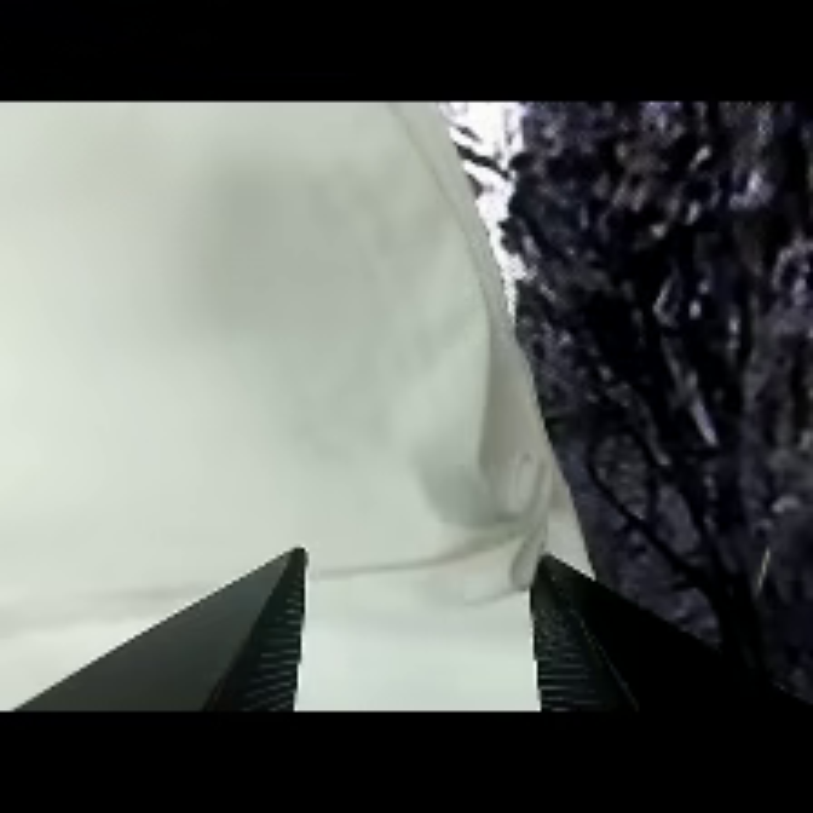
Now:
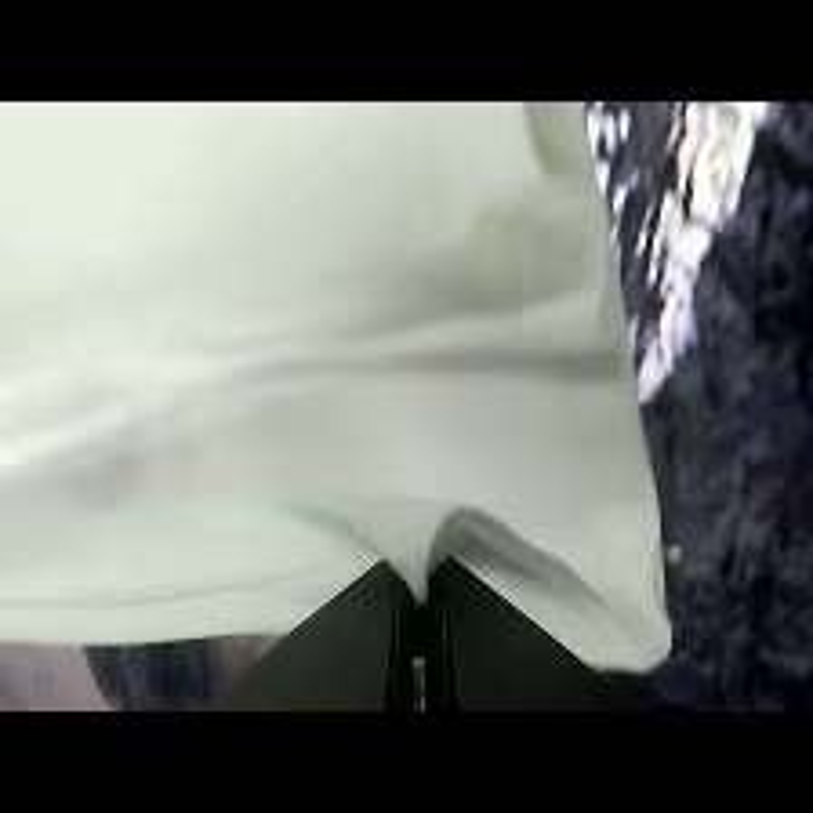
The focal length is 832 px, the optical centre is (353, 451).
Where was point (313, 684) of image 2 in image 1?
on the gripper
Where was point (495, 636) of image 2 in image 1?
on the gripper
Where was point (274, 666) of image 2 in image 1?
on the gripper
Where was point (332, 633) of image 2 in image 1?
on the gripper
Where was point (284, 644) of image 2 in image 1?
on the gripper
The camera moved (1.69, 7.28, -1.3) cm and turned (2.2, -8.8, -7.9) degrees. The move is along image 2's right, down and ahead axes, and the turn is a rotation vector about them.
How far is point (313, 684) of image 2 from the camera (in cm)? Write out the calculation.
Same point in image 1: it moves with the camera, so can't triangulate
Depth by eye ≈ 10.7 cm
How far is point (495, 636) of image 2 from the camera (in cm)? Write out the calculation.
Same point in image 1: it moves with the camera, so can't triangulate
Depth by eye ≈ 12.2 cm
